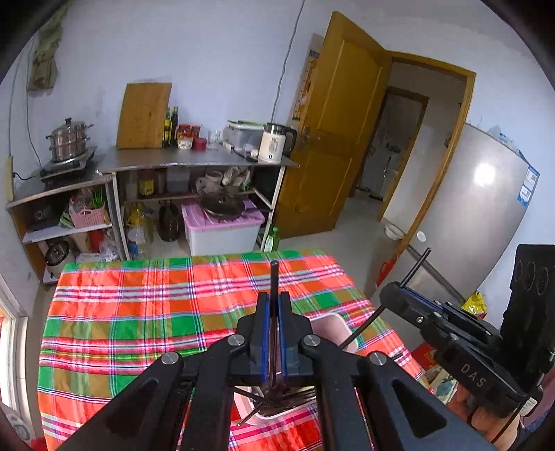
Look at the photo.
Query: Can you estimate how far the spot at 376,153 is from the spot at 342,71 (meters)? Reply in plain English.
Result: They're about 2.5 metres apart.
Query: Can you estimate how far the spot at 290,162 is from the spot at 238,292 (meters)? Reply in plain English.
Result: They're about 1.1 metres apart.
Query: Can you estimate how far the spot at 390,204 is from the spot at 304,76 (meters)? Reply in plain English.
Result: They're about 2.2 metres apart.
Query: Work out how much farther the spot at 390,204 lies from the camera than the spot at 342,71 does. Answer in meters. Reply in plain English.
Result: I'd say 1.6 metres.
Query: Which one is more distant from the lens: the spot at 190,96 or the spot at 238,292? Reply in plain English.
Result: It would be the spot at 190,96.
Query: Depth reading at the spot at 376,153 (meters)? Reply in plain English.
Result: Approximately 3.2 metres.
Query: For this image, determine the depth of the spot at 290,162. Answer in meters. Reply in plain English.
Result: Close to 1.3 metres.
